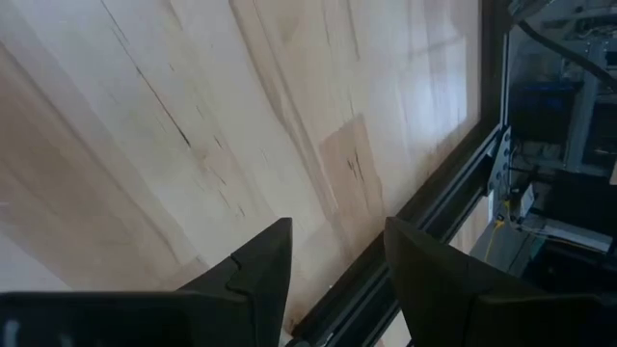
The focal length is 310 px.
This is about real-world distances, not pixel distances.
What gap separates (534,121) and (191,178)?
3.281 meters

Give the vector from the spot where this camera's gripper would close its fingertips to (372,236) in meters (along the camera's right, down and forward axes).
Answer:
(0.040, 0.031, 0.148)

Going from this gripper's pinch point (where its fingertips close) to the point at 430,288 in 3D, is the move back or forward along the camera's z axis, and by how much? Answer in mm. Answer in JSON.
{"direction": "back", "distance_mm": 35}

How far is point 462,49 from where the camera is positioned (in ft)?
0.919

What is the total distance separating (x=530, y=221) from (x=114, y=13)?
464.1 centimetres

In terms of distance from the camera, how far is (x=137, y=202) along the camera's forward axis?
128 millimetres

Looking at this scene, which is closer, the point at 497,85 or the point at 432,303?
the point at 432,303

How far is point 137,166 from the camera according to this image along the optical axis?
0.125 m

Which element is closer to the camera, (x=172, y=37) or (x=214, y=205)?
(x=172, y=37)

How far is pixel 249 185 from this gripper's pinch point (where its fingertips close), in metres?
0.070

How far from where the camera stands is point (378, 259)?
0.832 ft

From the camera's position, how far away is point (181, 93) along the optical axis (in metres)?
0.129

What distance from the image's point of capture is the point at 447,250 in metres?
0.079

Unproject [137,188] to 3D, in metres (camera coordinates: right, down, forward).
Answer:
(-0.070, 0.005, 0.127)

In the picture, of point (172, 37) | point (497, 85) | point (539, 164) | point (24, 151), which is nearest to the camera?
point (24, 151)

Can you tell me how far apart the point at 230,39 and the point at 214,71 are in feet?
0.053

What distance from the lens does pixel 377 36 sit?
7.91 inches

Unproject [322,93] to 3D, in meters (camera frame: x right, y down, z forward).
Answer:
(0.007, -0.048, 0.181)

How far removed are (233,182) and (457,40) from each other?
0.235 m

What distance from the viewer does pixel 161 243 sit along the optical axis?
0.139 meters

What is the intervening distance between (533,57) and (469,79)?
3154 mm

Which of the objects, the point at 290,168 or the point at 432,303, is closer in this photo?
the point at 432,303

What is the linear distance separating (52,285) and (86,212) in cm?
2.9

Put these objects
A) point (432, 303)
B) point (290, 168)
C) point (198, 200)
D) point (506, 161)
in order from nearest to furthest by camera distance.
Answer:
1. point (432, 303)
2. point (198, 200)
3. point (290, 168)
4. point (506, 161)

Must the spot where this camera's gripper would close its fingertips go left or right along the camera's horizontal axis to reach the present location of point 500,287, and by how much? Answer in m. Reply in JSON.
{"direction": "right", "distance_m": 0.026}

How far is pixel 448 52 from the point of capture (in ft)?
0.872

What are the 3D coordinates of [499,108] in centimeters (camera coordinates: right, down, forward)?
(20.4, -7.3, 33.6)
